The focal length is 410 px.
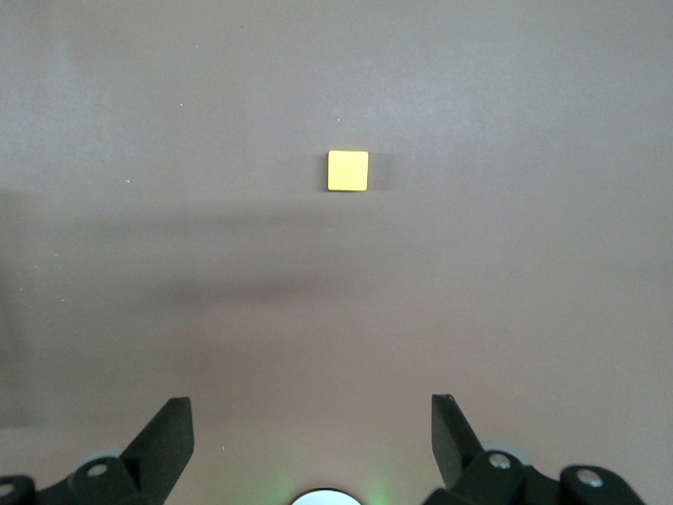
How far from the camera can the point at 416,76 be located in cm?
53.5

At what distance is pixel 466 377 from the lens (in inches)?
25.06

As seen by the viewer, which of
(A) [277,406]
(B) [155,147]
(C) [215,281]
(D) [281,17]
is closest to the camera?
(D) [281,17]

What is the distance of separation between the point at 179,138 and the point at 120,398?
1.412ft

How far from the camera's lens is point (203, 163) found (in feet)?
1.868

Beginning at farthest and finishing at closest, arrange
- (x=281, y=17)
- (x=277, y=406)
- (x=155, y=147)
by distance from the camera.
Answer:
(x=277, y=406)
(x=155, y=147)
(x=281, y=17)

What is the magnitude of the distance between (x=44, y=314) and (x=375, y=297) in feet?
1.691

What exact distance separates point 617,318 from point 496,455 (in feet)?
2.069

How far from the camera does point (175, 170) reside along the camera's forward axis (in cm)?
57.3

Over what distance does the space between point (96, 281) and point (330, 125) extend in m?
0.423

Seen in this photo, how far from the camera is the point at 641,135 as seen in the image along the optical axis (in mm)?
544

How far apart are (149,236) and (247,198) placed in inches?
6.23

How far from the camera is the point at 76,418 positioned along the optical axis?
671mm

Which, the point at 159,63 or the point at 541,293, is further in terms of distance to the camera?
the point at 541,293

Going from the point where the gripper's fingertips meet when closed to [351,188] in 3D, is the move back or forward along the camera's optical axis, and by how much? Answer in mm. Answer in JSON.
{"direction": "forward", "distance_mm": 374}

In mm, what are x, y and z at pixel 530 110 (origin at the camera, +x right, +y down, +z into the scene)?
(256, -192, 541)

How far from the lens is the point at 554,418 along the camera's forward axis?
650 millimetres

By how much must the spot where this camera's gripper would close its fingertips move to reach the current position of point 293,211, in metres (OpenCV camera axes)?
(-0.054, -0.120, 0.419)

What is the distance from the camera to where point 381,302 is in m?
0.611

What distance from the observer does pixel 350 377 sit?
2.105 feet

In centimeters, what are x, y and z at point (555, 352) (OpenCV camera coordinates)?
(33.4, 15.2, 62.3)

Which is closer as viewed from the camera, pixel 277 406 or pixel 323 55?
pixel 323 55

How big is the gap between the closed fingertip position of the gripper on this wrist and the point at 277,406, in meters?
0.536

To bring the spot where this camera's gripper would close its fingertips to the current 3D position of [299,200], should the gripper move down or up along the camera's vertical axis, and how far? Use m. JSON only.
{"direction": "up", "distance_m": 0.136}

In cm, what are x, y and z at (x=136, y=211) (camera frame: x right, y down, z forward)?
(-29.5, -6.1, 58.8)

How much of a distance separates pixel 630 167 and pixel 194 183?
60.8cm

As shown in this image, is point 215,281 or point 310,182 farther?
point 215,281
